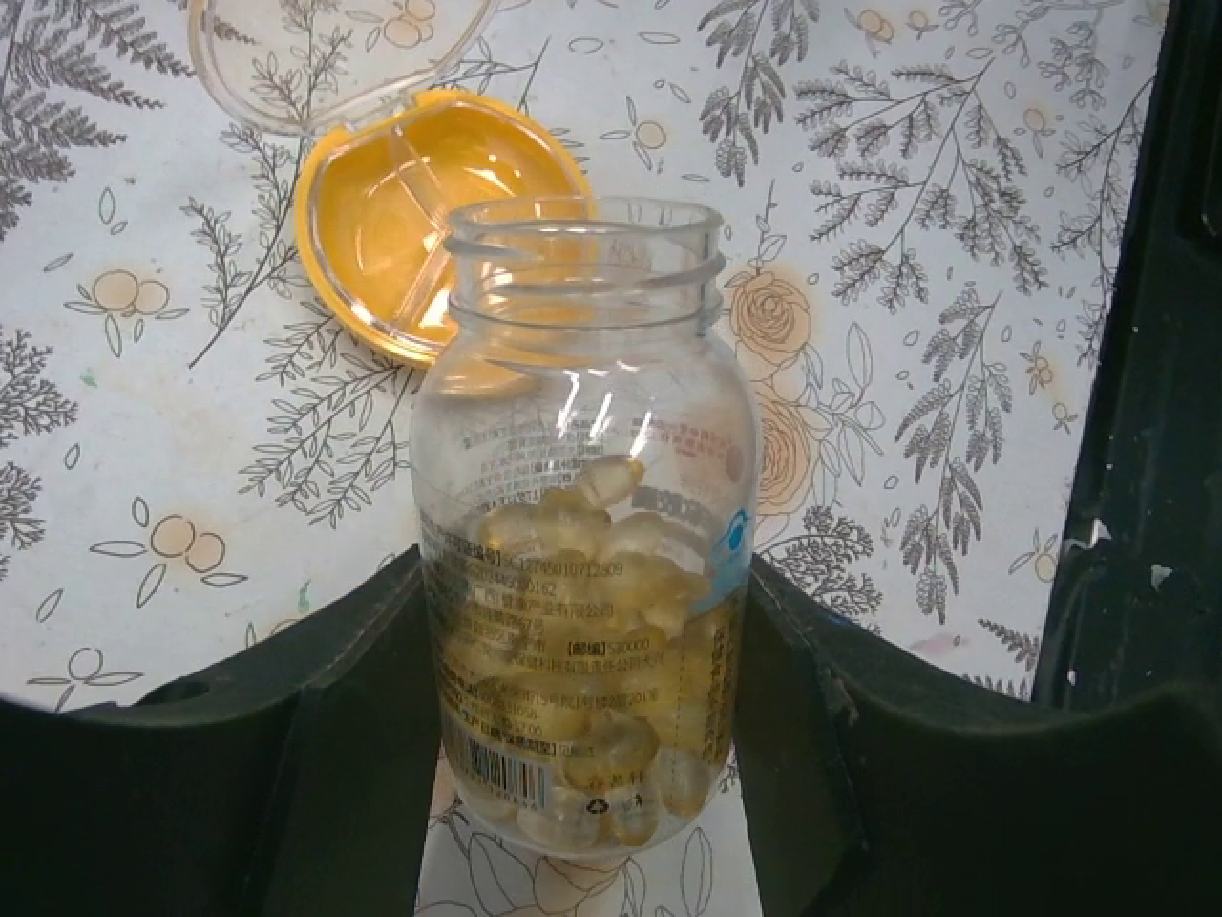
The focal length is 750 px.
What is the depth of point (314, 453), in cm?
18.1
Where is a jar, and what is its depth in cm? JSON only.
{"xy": [587, 444], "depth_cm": 9.5}
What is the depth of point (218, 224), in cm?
18.6
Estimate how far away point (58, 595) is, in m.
0.162
